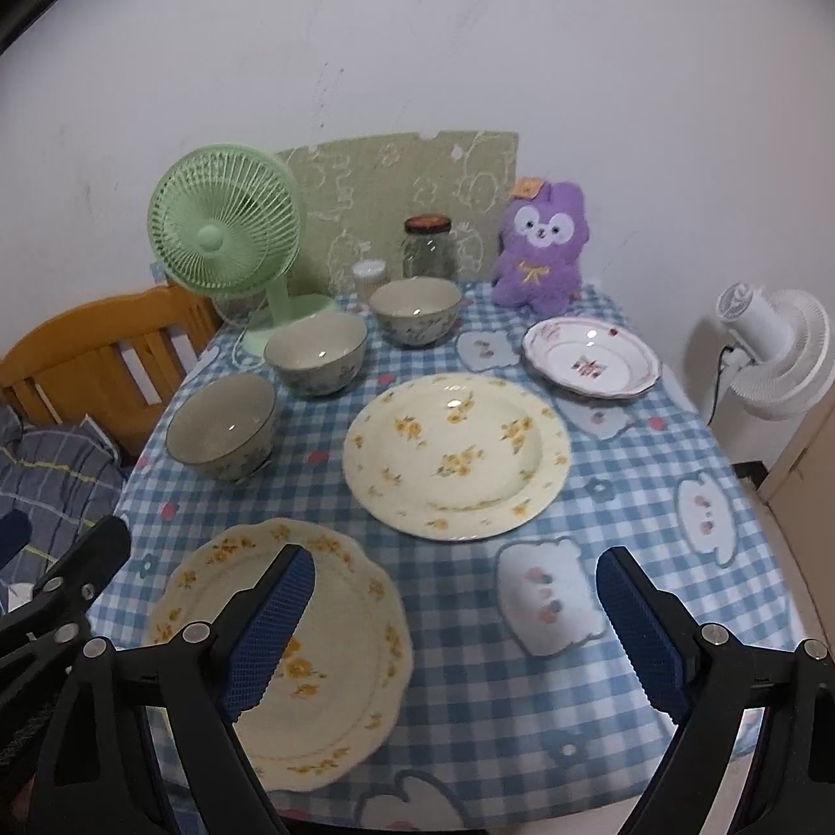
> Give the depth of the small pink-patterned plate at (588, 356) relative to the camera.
499 mm
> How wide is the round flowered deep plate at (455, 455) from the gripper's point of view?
201 mm
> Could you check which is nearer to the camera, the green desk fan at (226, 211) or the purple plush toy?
The green desk fan
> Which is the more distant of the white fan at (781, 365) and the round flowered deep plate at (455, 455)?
The white fan
